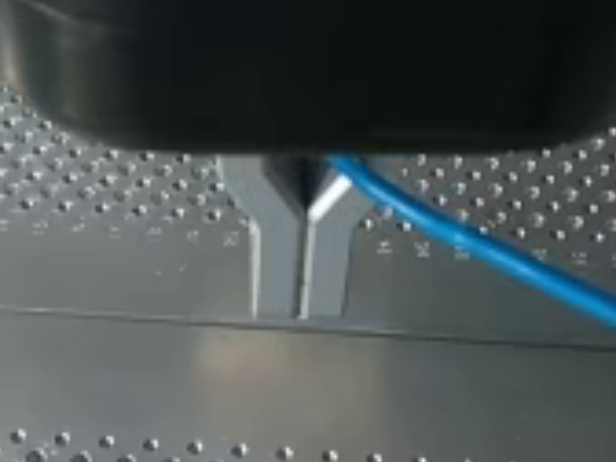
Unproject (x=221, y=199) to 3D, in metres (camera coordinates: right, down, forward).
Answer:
(-0.046, -0.017, 0.594)

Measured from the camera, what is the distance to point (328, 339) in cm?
53.9

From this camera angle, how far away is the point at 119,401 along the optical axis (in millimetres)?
506

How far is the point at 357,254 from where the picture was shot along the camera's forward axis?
57.6cm

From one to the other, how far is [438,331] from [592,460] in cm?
9.1

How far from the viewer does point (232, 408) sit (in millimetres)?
508

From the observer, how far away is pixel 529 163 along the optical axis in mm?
630

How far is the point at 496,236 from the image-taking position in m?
0.591

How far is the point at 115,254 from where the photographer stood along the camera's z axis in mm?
562

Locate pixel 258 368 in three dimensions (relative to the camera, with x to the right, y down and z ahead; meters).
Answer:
(-0.023, 0.065, 0.525)

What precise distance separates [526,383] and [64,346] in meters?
0.219

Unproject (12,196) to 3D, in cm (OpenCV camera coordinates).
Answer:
(-15.7, -1.9, 58.2)

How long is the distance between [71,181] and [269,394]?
16.9 centimetres

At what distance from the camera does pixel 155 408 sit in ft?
1.656

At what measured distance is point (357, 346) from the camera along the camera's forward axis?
0.537 m
